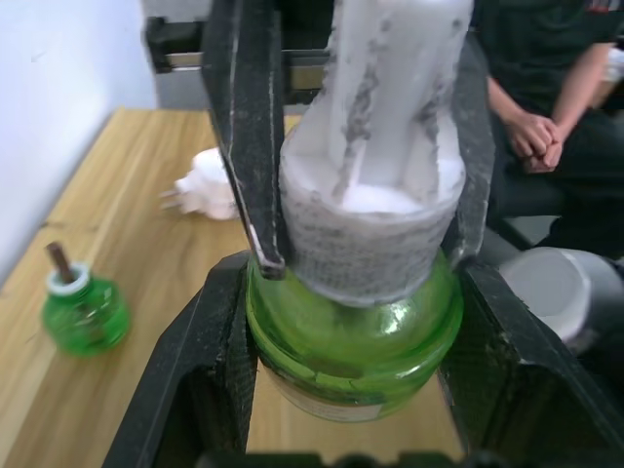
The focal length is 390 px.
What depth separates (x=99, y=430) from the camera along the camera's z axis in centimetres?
20.9

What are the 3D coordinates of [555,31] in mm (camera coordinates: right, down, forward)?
(578, -476, 894)

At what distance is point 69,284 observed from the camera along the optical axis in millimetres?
214

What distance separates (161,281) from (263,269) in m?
0.244

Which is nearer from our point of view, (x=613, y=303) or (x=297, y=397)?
(x=297, y=397)

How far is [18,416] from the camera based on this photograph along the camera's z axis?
0.694 ft

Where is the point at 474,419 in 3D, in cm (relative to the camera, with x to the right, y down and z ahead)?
(2.9, 3.3, 6.7)

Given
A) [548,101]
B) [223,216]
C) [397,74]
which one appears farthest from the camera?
[548,101]

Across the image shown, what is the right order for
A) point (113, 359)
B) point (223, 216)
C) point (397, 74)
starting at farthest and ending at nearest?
1. point (223, 216)
2. point (113, 359)
3. point (397, 74)

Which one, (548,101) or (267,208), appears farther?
(548,101)

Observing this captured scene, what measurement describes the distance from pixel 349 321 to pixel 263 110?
0.037 m

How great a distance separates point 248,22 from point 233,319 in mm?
54

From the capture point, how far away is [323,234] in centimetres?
5.3

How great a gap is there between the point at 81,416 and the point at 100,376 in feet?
0.077

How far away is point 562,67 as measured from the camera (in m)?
0.920

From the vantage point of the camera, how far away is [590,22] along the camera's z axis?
88.7 cm

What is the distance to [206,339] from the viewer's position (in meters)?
0.061

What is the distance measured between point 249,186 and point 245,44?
27 millimetres

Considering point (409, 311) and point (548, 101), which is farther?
point (548, 101)

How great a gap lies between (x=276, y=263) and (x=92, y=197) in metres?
0.343

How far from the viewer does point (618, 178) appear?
874mm

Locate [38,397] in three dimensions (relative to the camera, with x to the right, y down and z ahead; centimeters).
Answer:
(-15.8, 9.5, 21.9)

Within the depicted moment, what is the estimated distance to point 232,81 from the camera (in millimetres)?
65
